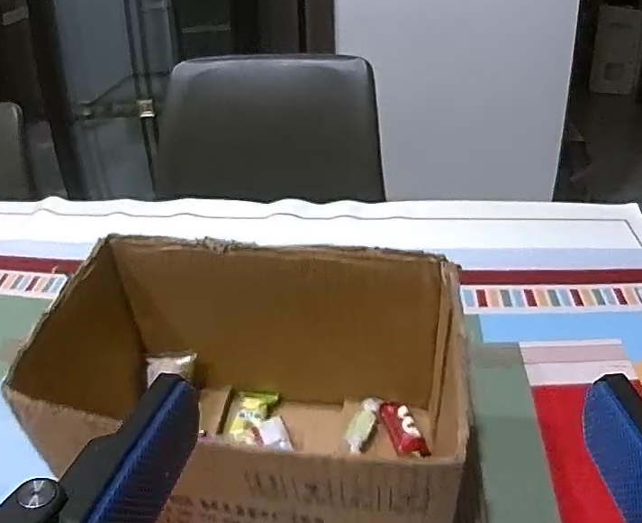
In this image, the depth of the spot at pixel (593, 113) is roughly 2.88 m.
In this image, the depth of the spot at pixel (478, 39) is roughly 1.23 m.
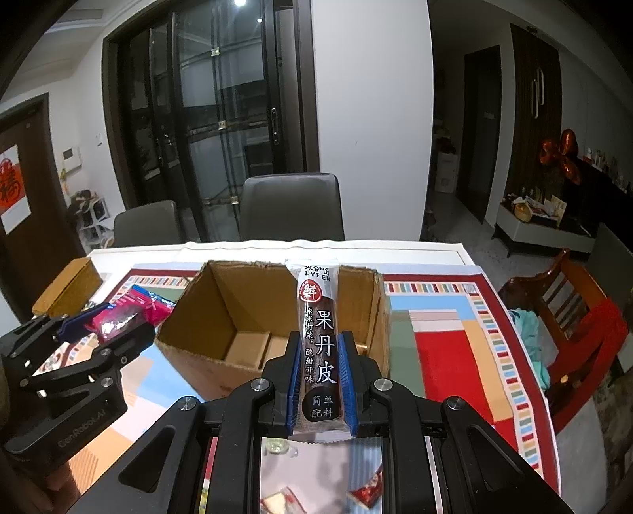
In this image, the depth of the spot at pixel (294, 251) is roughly 0.61 m.
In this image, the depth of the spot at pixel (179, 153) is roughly 1.29 m.
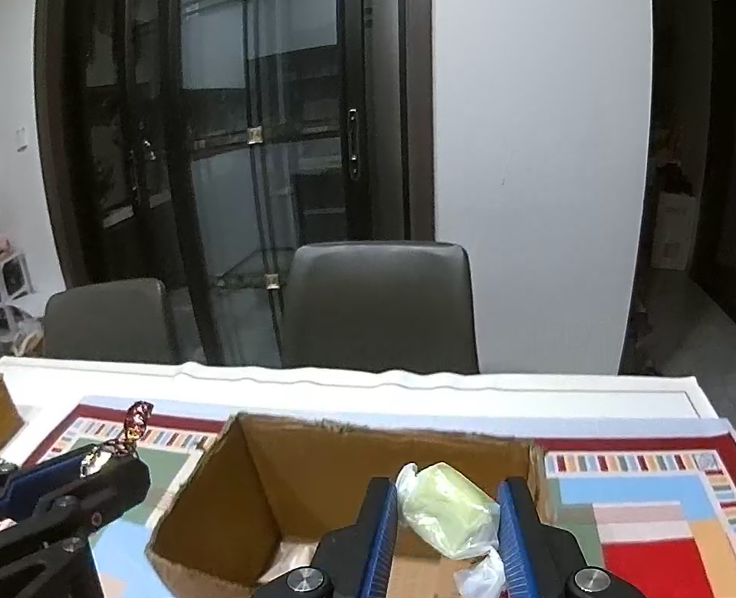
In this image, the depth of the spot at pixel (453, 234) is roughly 1.34 m.
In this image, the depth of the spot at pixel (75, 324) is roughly 0.90 m.
